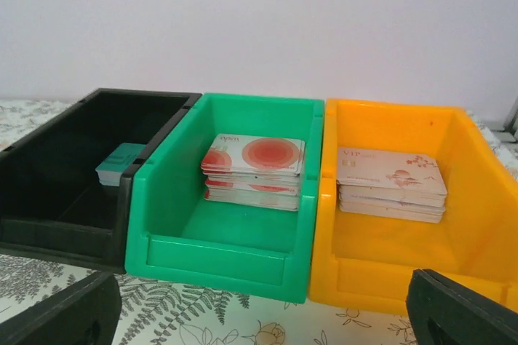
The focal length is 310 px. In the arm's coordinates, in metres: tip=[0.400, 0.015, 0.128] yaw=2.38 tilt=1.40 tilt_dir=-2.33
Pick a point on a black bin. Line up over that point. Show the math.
Black bin: at (44, 183)
Spot straight below the gripper: below the picture
Error right in the picture ≈ -0.197 m
Error up in the picture ≈ 0.155 m
Picture right, in the arm's axes = (cos(yaw), sin(yaw)) = (cos(2.38), sin(2.38)) = (-0.724, 0.690)
Picture up, in the arm's axes = (-sin(yaw), cos(yaw)) = (-0.690, -0.724)
Move = error right · picture right + error up · picture up = -0.197 · (-0.724, 0.690) + 0.155 · (-0.690, -0.724) = (0.036, -0.248) m
New position = tip + move = (0.400, 0.015) + (0.036, -0.248) = (0.436, -0.233) m
Distance to move = √(0.036² + (-0.248)²) = 0.251 m
Lined up before moving (within 0.02 m)? 0.251 ≥ 0.02, so no
